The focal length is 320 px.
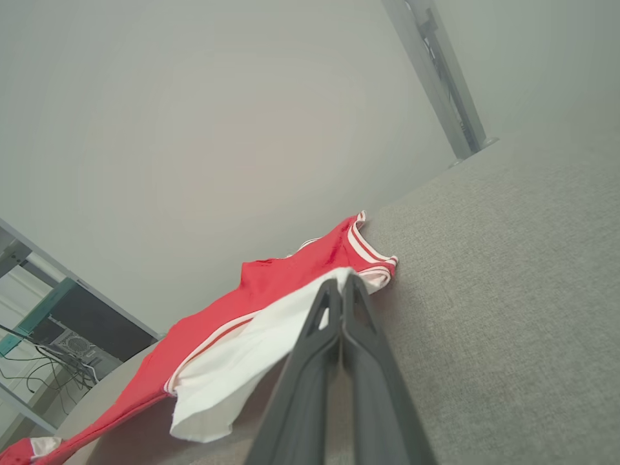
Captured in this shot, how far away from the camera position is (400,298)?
25.0 cm

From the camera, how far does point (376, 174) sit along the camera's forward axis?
64.8cm

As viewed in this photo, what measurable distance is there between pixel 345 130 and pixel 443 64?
0.21 metres

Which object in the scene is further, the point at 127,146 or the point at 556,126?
the point at 127,146

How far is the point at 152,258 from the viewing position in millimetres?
754

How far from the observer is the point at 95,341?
119.0 cm

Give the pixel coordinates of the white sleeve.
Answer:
(234, 367)

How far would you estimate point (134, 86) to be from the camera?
0.58 meters

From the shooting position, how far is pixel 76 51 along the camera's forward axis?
549 mm

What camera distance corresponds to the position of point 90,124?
1.997ft

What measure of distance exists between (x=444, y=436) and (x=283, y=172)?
558 mm

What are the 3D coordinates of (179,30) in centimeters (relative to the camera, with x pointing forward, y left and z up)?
(53.1, 21.3, 33.2)

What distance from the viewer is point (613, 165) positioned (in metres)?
0.22

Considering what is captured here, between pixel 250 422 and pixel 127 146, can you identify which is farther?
pixel 127 146

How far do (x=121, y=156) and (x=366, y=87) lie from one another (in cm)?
48.5

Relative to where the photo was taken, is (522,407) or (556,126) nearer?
(522,407)

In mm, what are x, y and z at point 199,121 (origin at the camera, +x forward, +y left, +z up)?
(606, 202, 205)

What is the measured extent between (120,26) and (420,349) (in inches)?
25.51
